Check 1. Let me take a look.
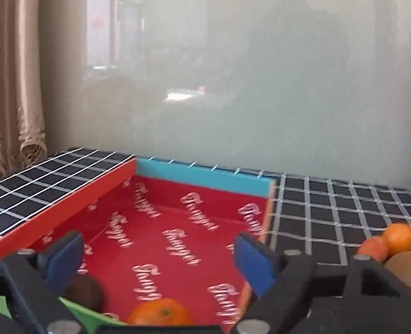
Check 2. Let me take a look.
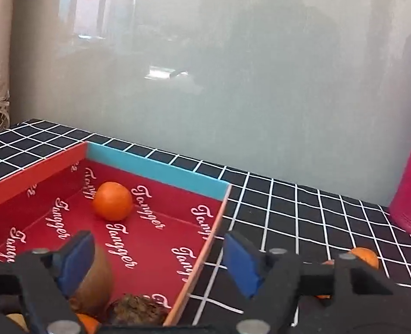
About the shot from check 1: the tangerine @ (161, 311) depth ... 6.9 in.
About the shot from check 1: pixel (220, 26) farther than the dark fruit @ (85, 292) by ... 13.2 in.
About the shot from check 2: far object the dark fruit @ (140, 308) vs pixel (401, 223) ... Pixel (401, 223).
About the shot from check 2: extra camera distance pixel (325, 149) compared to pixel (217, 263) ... 8.9 in.
